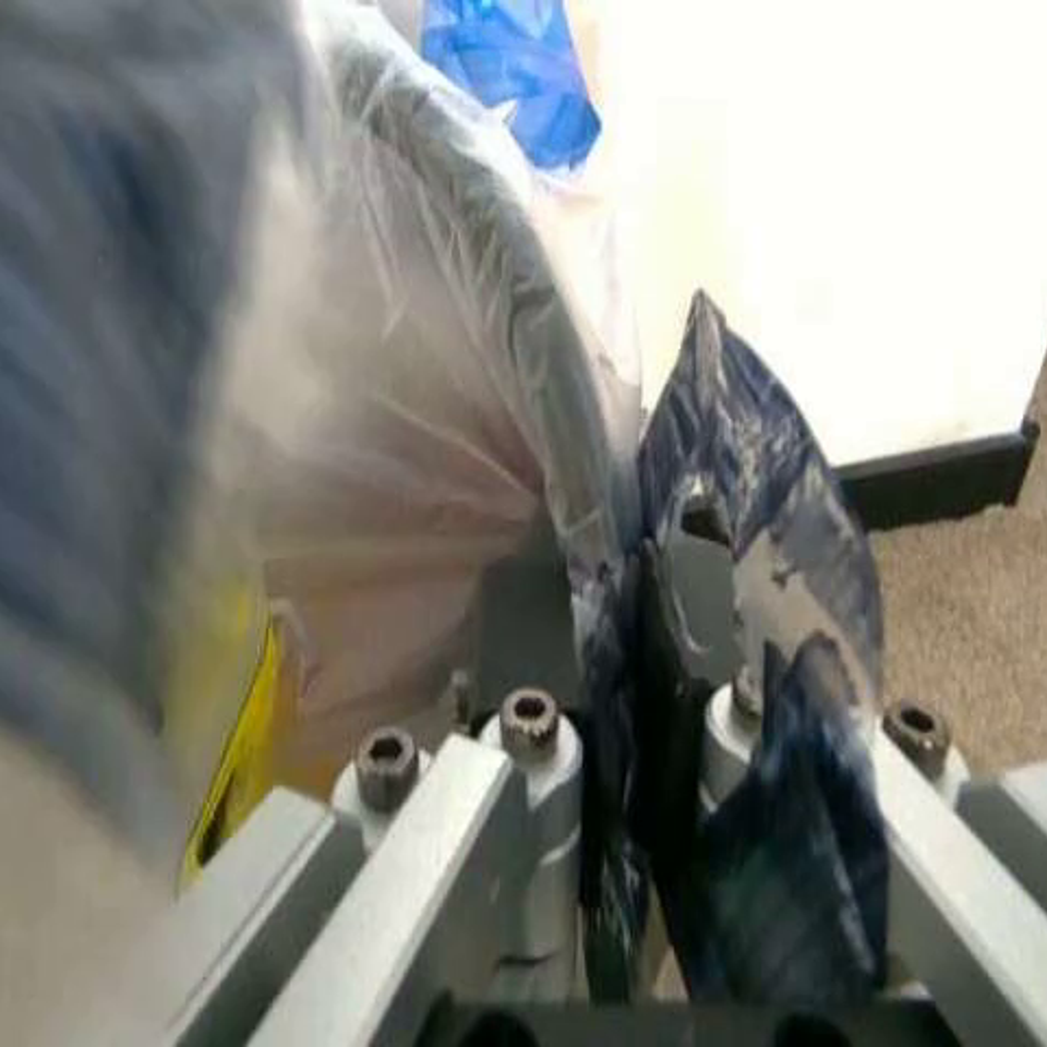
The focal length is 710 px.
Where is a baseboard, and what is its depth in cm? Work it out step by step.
Position in the image: (949, 480)
Endpoints: (937, 448), (955, 517)
Span in pixels = sqrt((955 - 937)^2 + (517 - 448)^2) = 71 px
Real span ≈ 5.2 cm
Distance from the camera = focal length * real span / span in pixels = 710 * 5.2 / 71 = 52.0 cm
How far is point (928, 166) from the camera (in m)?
0.415
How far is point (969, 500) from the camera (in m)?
0.543
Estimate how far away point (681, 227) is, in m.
0.416
